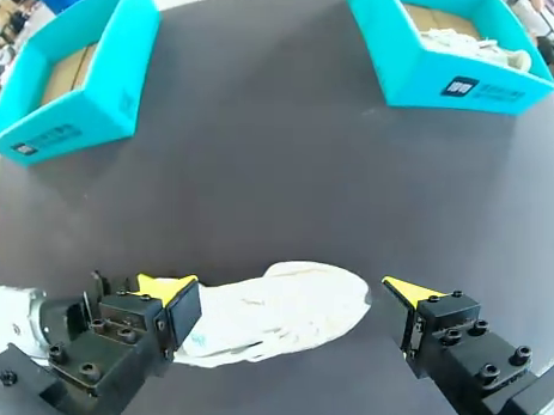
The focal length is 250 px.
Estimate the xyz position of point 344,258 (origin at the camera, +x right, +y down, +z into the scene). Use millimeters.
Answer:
(86, 68, 316)

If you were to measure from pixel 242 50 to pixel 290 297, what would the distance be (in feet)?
1.261

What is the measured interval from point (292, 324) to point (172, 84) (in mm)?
396

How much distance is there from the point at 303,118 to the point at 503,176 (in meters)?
0.383

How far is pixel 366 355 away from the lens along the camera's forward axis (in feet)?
0.965

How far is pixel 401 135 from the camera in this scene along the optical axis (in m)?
0.337

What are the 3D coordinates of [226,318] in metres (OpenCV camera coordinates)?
(-0.049, 0.108, 0.224)

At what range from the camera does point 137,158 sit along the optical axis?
346 millimetres

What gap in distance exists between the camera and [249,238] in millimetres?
324

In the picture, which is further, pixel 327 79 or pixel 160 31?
pixel 160 31

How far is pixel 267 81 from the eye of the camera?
35.6cm

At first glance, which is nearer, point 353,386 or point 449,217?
point 353,386

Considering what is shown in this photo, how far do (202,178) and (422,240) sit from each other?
322 millimetres

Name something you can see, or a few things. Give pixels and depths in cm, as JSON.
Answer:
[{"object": "shoe", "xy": [274, 324], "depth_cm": 22.6}]

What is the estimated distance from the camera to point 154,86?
1.196 feet

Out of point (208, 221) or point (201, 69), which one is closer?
point (208, 221)

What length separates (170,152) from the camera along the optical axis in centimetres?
34.5

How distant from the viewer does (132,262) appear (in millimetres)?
324
